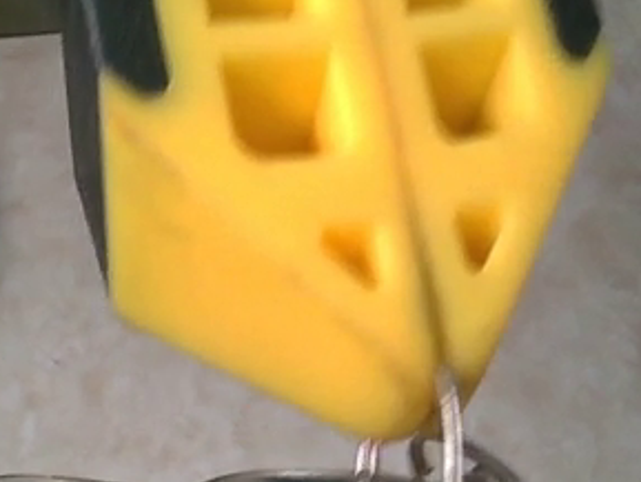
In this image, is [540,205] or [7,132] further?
[7,132]

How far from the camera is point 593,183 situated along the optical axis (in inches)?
26.46

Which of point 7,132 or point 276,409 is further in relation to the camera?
point 7,132

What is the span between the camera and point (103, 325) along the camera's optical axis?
22.40 inches

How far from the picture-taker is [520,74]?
0.287 feet

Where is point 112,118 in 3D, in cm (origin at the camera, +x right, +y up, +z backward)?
(-1.8, 1.0, -7.5)

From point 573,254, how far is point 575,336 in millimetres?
68

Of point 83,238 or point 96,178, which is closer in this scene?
point 96,178

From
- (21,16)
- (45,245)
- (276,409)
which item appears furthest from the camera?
(45,245)

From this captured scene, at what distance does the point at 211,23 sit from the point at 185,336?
0.033 m

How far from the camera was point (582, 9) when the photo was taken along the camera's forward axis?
90mm

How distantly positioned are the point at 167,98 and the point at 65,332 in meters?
0.517

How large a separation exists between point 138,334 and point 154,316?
0.489 meters

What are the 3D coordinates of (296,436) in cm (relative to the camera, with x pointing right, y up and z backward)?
(-1.5, -12.1, -53.6)

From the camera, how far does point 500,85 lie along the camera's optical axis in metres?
0.090

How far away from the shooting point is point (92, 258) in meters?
0.597

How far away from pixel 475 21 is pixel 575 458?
19.84 inches

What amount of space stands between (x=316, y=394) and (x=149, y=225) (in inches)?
0.91

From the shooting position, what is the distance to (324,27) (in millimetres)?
81

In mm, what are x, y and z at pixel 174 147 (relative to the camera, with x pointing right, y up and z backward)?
(-13, 8, -74)

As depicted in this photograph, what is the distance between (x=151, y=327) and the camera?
94 mm

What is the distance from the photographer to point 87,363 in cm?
55.2

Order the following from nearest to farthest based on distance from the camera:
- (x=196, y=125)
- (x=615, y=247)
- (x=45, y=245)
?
(x=196, y=125) < (x=45, y=245) < (x=615, y=247)
